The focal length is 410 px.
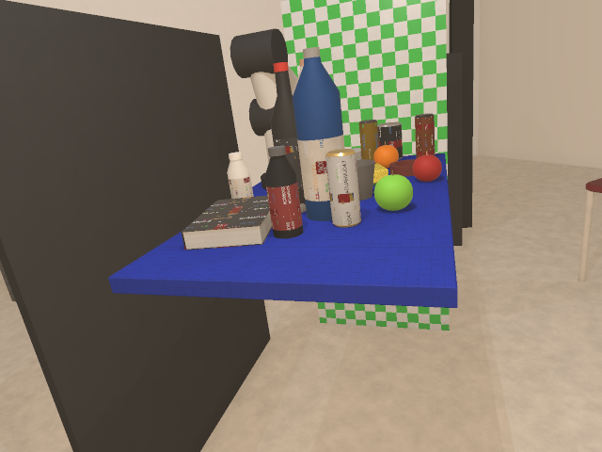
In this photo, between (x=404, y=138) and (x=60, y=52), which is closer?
(x=60, y=52)

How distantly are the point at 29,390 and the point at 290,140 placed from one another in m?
1.54

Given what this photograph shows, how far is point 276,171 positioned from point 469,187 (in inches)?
87.84

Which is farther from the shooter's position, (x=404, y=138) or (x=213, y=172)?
(x=404, y=138)

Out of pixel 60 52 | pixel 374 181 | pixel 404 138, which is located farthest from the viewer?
pixel 404 138

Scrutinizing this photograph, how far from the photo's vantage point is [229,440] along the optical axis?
50.18 inches

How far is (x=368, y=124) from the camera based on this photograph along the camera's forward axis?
1183mm

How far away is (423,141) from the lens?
1172 mm

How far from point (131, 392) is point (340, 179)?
713mm

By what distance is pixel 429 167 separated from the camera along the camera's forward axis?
0.95 metres

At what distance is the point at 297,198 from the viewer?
0.72 meters

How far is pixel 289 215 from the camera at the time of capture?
716mm

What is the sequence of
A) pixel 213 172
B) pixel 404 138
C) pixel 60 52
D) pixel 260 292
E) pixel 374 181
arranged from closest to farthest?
pixel 260 292 → pixel 60 52 → pixel 374 181 → pixel 213 172 → pixel 404 138

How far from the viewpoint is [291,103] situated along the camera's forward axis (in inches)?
34.08

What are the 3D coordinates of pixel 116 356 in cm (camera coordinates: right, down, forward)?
(-41.6, 29.3, 93.1)

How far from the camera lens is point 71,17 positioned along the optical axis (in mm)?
831

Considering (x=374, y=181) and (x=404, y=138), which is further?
(x=404, y=138)

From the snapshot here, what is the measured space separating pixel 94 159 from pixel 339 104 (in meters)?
0.53

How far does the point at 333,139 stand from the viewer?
29.60 inches

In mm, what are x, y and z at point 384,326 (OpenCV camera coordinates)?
(353, 424, 1752)

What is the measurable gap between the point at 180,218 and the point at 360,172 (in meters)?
0.56

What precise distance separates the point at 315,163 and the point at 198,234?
0.810 feet

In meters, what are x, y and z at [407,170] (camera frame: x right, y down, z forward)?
(0.273, -0.141, 1.058)
